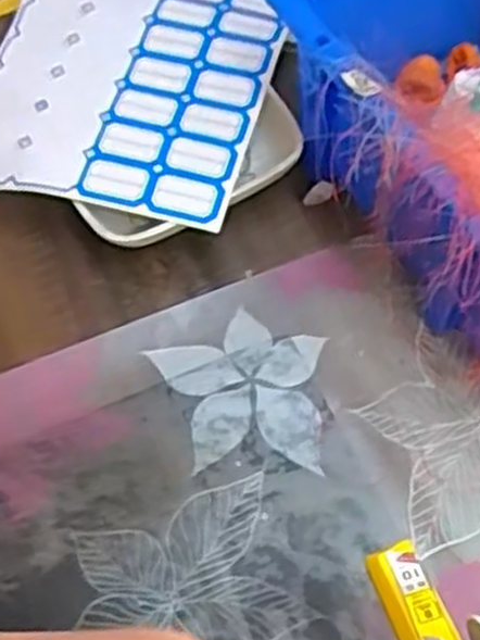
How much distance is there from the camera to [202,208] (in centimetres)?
35.5

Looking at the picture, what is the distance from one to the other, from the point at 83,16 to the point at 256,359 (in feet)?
0.59

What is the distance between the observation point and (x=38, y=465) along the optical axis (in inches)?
12.92

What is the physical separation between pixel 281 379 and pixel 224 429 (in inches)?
1.21

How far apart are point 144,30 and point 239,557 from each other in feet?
0.78

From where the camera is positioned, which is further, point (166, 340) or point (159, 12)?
point (159, 12)

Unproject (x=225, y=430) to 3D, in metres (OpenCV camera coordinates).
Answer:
(-0.005, 0.043, 0.328)

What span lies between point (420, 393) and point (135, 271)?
130 mm

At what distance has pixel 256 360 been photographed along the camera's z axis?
1.121 ft

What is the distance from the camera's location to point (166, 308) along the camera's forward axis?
14.07 inches

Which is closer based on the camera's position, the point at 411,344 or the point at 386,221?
the point at 386,221

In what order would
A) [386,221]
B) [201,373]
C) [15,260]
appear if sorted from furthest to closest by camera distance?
[15,260] → [201,373] → [386,221]

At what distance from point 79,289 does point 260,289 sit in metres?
0.07

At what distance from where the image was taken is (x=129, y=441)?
0.33 m

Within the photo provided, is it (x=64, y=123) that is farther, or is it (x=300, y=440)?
(x=64, y=123)

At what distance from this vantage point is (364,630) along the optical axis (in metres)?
0.28

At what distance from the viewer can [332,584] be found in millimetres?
295

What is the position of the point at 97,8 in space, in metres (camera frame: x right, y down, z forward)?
(-0.063, -0.139, 0.414)

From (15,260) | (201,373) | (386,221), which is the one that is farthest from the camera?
(15,260)

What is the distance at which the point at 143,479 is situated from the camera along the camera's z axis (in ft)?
1.06

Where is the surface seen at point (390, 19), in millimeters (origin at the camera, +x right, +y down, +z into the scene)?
(64, -125, 370)

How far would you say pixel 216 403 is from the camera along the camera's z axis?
335 millimetres
